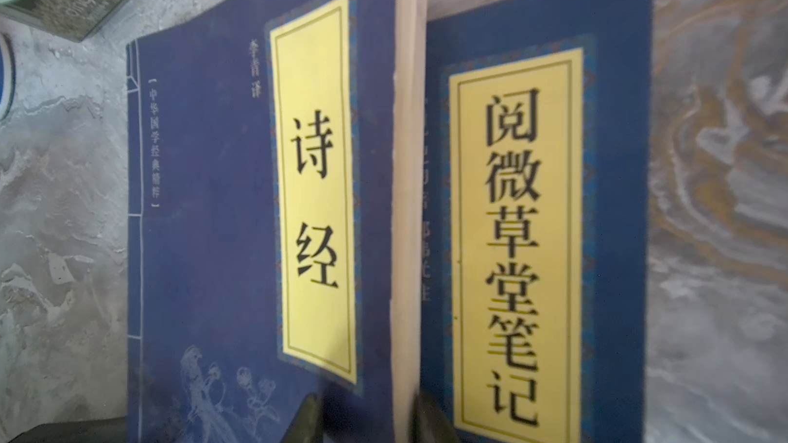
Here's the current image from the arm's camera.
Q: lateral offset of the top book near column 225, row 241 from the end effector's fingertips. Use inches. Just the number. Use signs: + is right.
-2.2

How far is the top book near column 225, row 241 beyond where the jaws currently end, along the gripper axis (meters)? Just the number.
0.042

